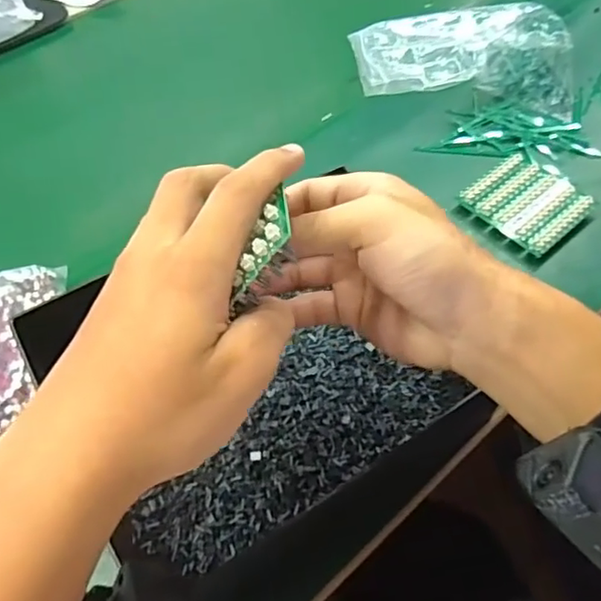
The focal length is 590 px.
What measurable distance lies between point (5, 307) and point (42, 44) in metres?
0.48

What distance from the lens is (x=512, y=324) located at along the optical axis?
236 millimetres

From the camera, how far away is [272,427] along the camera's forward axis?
0.34 m

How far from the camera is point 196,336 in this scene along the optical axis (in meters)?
0.20

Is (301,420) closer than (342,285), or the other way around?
(342,285)

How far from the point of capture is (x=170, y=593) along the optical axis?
233mm

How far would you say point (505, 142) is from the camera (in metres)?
0.54

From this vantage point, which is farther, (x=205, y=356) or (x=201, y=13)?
(x=201, y=13)

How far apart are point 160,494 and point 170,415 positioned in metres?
0.16

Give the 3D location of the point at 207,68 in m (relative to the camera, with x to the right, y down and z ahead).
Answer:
(-0.146, -0.370, 0.940)

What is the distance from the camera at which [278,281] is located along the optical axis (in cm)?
30.1

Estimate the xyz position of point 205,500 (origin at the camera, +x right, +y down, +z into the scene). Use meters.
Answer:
(-0.051, 0.108, 0.330)

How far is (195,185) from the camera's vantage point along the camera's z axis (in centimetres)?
24.4

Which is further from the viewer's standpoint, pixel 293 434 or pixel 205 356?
pixel 293 434

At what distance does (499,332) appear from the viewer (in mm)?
238

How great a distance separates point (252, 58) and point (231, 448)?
84.4cm

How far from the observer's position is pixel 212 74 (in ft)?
3.13

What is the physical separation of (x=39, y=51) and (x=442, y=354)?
27.78 inches

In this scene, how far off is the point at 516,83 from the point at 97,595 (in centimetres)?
55.8

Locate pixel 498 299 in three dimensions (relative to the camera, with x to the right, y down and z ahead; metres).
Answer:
(0.080, -0.001, 0.235)

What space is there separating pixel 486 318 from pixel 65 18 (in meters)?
0.74

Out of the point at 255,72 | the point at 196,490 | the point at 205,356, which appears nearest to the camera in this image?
the point at 205,356

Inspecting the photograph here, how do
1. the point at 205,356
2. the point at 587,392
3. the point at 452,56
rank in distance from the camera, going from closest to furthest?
the point at 205,356
the point at 587,392
the point at 452,56
